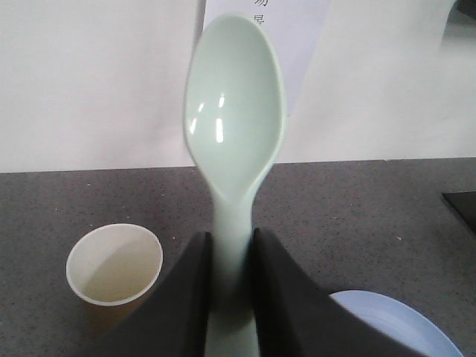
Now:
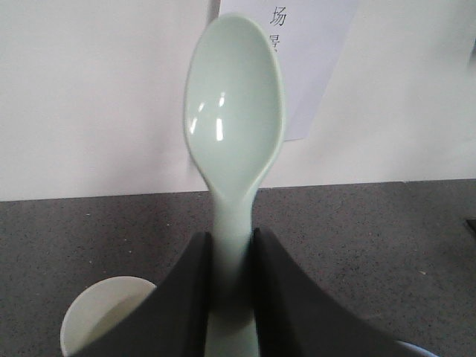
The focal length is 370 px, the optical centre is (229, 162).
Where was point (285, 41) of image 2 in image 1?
[269, 20]
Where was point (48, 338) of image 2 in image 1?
[53, 288]
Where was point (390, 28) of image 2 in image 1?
[365, 10]
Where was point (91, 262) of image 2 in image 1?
[91, 225]
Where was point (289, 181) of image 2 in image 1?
[277, 157]
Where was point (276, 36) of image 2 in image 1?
[260, 15]
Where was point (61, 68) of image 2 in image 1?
[64, 43]
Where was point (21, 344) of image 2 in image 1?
[28, 293]
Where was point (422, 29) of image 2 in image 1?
[395, 11]
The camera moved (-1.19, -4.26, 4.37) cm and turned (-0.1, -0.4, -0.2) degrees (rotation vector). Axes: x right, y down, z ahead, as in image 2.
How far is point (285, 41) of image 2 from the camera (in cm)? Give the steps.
In image 1: (269, 20)
Lens distortion: small
With the camera's turn undone = (269, 20) rotated by (0.1, 0.4, 0.2) degrees = (272, 19)
Disparity in y = 19 − 41 = -22 px
Pixels from centre = 19 − 162 = -143 px
Depth = (focal length × move down − pixels from centre × move ahead) ÷ disparity = (370 × (-4.26) − (-143) × 4.37) ÷ (-22) = (-1576.2 − (-624.91)) ÷ (-22) = -951.29 ÷ (-22) = 43.2 cm
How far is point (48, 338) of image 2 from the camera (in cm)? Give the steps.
In image 1: (53, 288)
Lens distortion: small
With the camera's turn undone = (53, 288) rotated by (0.1, 0.4, 0.2) degrees = (56, 286)
Disparity in y = 286 − 338 = -52 px
Pixels from centre = 286 − 162 = 124 px
Depth = (focal length × move down − pixels from centre × move ahead) ÷ disparity = (370 × (-4.26) − 124 × 4.37) ÷ (-52) = (-1576.2 − 541.88) ÷ (-52) = -2118.08 ÷ (-52) = 40.7 cm
